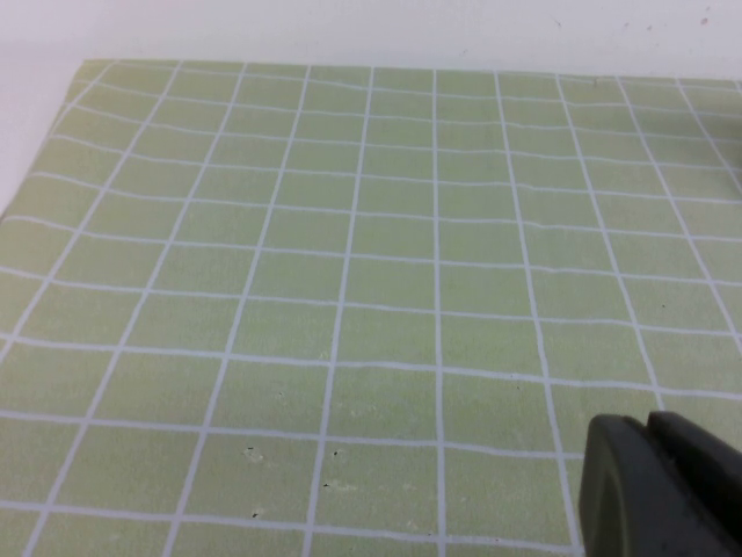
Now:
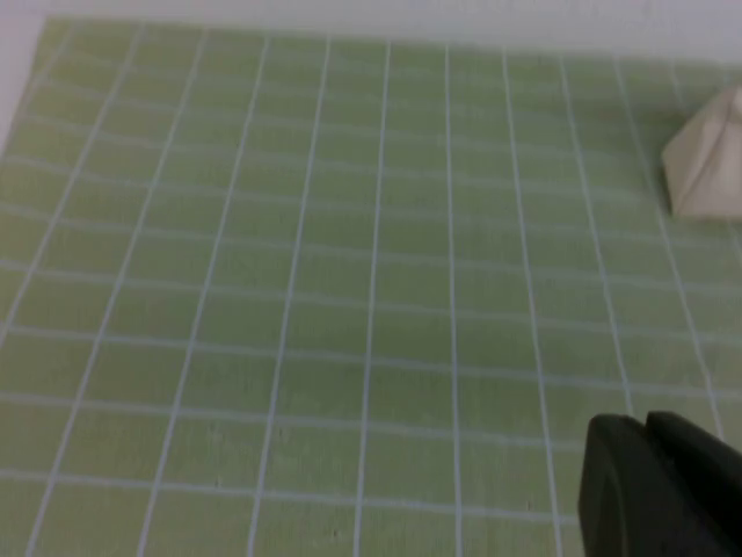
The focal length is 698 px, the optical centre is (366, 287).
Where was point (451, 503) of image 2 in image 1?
[560, 534]
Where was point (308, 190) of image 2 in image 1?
[358, 201]
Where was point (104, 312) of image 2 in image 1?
[129, 322]
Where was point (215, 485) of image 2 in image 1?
[256, 513]
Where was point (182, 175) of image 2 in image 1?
[219, 190]
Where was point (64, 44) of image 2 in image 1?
[99, 79]
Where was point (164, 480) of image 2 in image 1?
[193, 508]
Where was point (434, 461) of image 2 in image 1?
[531, 483]
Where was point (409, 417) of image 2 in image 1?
[495, 432]
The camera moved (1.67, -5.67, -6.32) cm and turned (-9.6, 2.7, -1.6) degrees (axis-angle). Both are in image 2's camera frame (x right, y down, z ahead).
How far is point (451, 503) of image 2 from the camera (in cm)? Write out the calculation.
In image 1: (560, 534)
Lens distortion: small
With the camera's turn undone = (560, 534) rotated by (9.6, -2.7, 1.6) degrees = (512, 411)
Shift in y = 411 - 503 = -92 px
Pixels from centre = 411 - 287 = 124 px
Depth = (focal length · move down - pixels from centre · move ahead) / shift = (698 · (-5.67) - 124 · (-6.32)) / (-92) = (-3957.66 - (-783.68)) / (-92) = -3173.98 / (-92) = 34.5 cm
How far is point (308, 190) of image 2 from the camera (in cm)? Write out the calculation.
In image 1: (358, 201)
Lens distortion: small
With the camera's turn undone = (358, 201) rotated by (9.6, -2.7, 1.6) degrees = (328, 78)
Shift in y = 78 - 190 = -112 px
Pixels from centre = 78 - 287 = -209 px
Depth = (focal length · move down - pixels from centre · move ahead) / shift = (698 · (-5.67) - (-209) · (-6.32)) / (-112) = (-3957.66 - 1320.88) / (-112) = -5278.54 / (-112) = 47.1 cm
